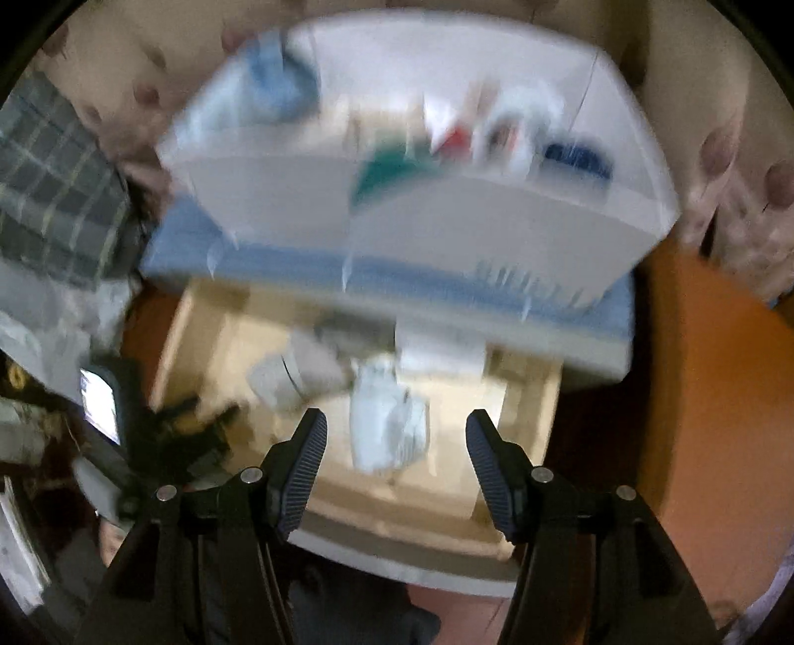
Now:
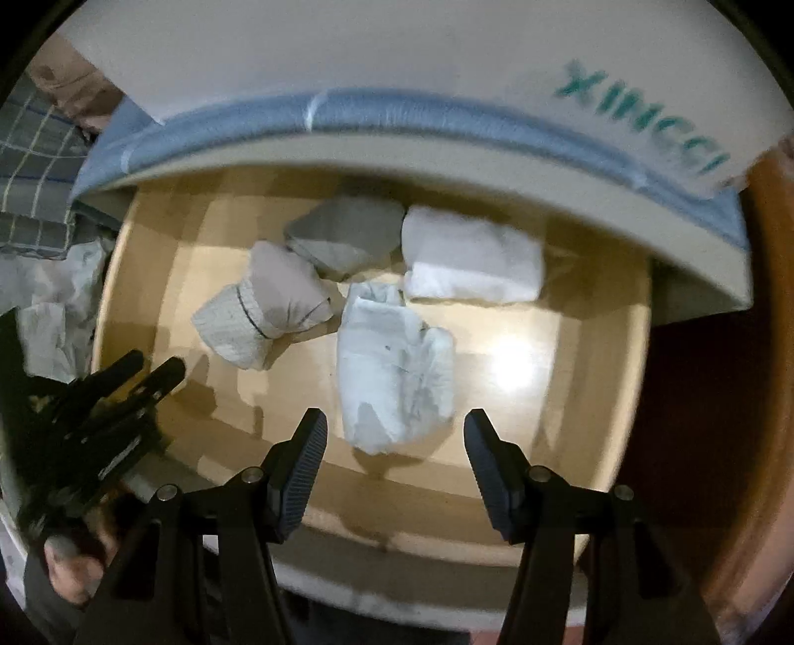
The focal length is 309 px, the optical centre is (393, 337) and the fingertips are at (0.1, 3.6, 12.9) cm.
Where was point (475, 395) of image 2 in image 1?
[443, 438]
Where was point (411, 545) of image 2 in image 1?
[401, 534]
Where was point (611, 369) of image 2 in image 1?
[532, 421]
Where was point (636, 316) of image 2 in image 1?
[550, 386]
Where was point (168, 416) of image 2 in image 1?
[231, 441]
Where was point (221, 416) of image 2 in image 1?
[257, 447]
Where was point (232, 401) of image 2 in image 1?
[267, 437]
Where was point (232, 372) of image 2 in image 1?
[271, 416]
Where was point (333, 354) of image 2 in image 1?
[346, 409]
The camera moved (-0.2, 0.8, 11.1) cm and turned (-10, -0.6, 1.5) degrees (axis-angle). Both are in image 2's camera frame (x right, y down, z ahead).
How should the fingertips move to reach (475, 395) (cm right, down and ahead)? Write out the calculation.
Match in image 1: (443, 438)
Lens distortion: small
Without the rotation = (443, 438) rotated by (10, 0.6, -1.5) degrees = (446, 380)
Shift in x = 446 - 475 = -29 px
Pixels from centre = 446 - 393 = 53 px
Depth = (focal length * move right - pixels from centre * move ahead) / shift = (309 * (-0.2) - 53 * 11.1) / (-29) = (-61.8 - 588.3) / (-29) = -650.1 / (-29) = 22.4 cm
Right of the camera ≈ 6.2 cm
Down from the camera ≈ 4.3 cm
Offset = (right, down, depth) - fingertips = (6.2, 4.3, 22.4) - (0.1, 3.6, 12.9) = (6.1, 0.7, 9.5) cm
Would the fingertips close on that exact spot? no
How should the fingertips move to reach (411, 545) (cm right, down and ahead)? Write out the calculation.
Match in image 1: (401, 534)
Lens distortion: large, but it mostly cancels out here
Without the rotation = (401, 534) rotated by (10, 0.6, -1.5) degrees = (407, 465)
Shift in y = 465 - 545 = -80 px
Pixels from centre = 465 - 337 = 128 px
Depth = (focal length * move down - pixels from centre * move ahead) / shift = (309 * 0.8 - 128 * 11.1) / (-80) = (247.2 - 1420.8) / (-80) = -1173.6 / (-80) = 14.7 cm
Right of the camera ≈ 1.0 cm
Down from the camera ≈ 11.9 cm
Offset = (right, down, depth) - fingertips = (1.0, 11.9, 14.7) - (0.1, 3.6, 12.9) = (0.9, 8.3, 1.8) cm
Would the fingertips close on that exact spot? no
